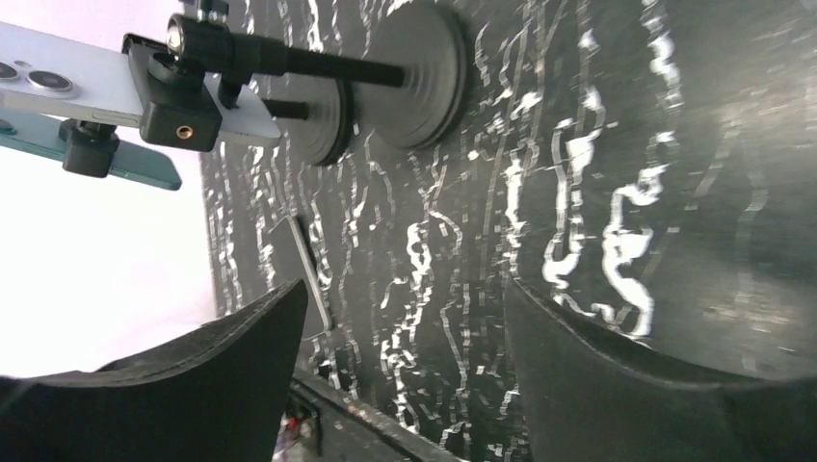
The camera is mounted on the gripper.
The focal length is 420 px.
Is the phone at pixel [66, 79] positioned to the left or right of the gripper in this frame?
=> left
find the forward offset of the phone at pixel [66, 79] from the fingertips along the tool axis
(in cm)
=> 10.3 centimeters
